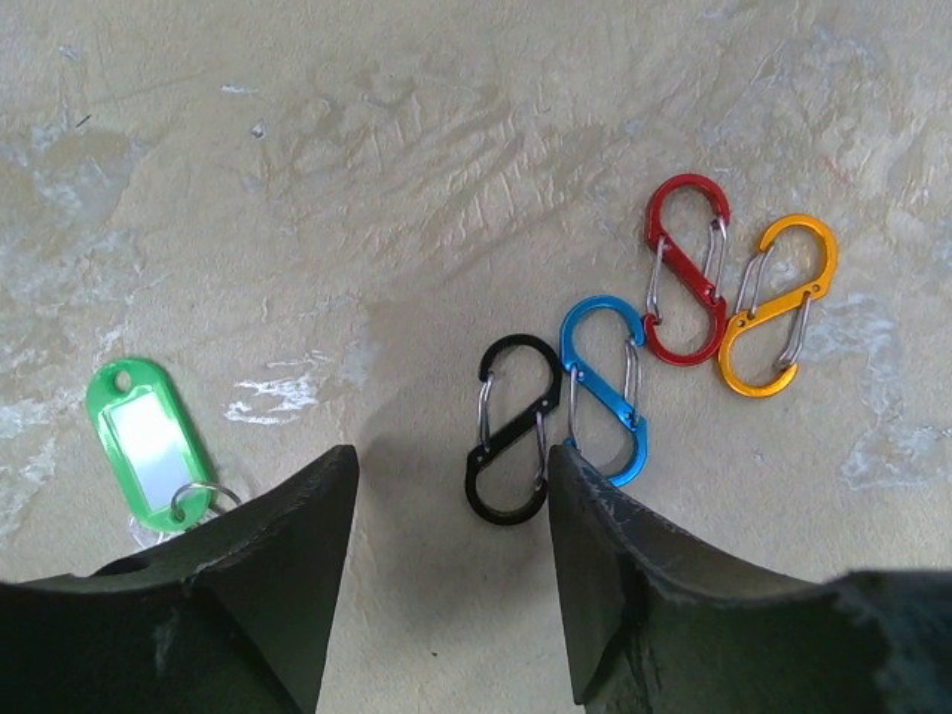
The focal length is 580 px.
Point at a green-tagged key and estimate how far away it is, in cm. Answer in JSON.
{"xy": [137, 412], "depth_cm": 15.4}
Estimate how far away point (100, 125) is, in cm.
15.4
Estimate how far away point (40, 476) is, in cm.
15.6
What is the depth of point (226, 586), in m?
0.069
